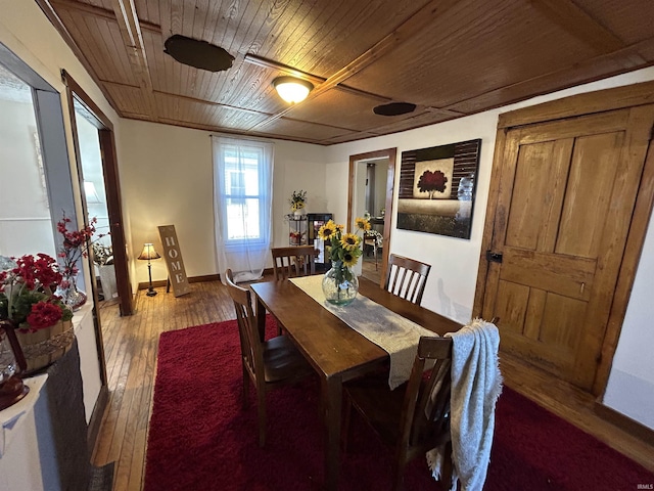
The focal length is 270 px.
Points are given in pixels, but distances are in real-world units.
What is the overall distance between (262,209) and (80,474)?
3581 mm

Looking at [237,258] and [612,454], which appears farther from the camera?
[237,258]

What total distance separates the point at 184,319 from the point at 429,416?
109 inches

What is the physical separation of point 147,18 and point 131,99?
66.6 inches

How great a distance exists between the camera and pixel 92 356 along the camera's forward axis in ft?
5.56

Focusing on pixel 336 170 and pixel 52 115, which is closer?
pixel 52 115

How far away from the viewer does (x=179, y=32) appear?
4.89ft

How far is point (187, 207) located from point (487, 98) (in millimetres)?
3845

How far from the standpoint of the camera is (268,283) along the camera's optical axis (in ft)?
6.97

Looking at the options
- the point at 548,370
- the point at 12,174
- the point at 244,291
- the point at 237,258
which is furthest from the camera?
the point at 237,258

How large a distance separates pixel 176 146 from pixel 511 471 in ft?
15.1

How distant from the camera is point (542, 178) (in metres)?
2.15

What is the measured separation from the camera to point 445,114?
2736 millimetres

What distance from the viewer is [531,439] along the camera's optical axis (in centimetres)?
161

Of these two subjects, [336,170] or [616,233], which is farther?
[336,170]

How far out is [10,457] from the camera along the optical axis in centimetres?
82

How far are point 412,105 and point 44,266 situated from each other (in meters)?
2.78

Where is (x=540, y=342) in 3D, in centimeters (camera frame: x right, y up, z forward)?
(176, -80, 224)

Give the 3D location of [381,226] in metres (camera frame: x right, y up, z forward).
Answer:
(1.30, 0.45, 6.45)

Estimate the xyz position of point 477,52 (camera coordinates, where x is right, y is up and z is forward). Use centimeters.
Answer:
(88, 112, 158)

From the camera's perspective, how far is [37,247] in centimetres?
181

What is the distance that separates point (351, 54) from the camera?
1673 millimetres

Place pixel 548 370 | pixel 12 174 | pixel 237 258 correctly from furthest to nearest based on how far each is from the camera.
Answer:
pixel 237 258 > pixel 548 370 > pixel 12 174
